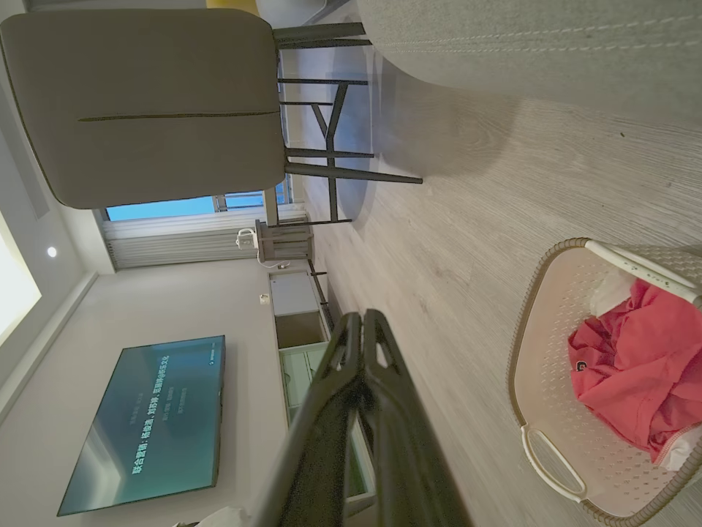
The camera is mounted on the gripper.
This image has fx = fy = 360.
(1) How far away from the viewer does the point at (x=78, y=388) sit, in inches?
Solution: Close to 93.3 inches.
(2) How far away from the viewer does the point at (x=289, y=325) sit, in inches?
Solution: Close to 98.9 inches.
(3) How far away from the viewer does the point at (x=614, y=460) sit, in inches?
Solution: Close to 16.9 inches.
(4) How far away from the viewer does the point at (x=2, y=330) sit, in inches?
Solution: Close to 98.6 inches.
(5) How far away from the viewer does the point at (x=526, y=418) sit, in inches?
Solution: Close to 19.4 inches.
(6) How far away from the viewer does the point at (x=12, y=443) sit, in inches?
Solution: Close to 79.8 inches.
